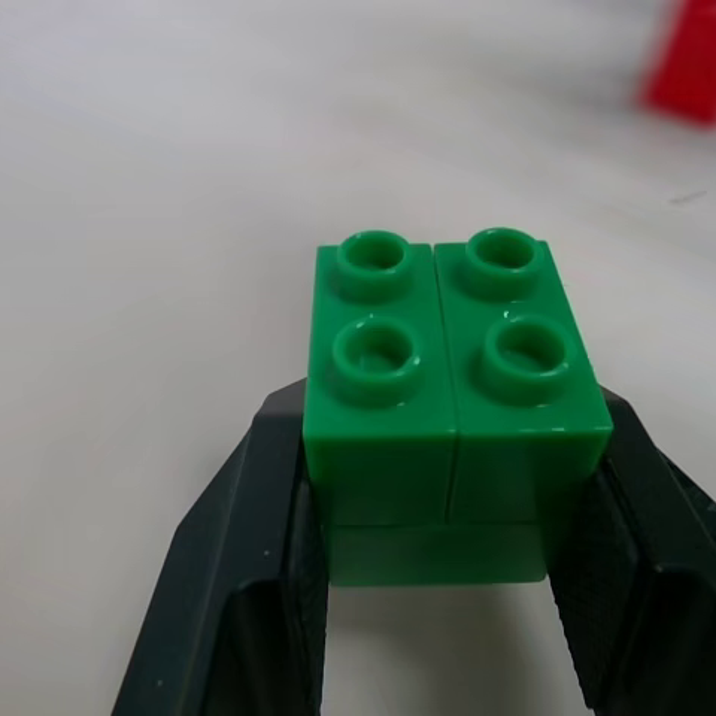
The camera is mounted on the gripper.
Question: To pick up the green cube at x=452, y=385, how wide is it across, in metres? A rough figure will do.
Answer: 0.03 metres

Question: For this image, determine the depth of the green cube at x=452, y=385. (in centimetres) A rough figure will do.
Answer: 7 centimetres

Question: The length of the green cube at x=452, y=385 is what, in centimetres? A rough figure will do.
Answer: 5 centimetres

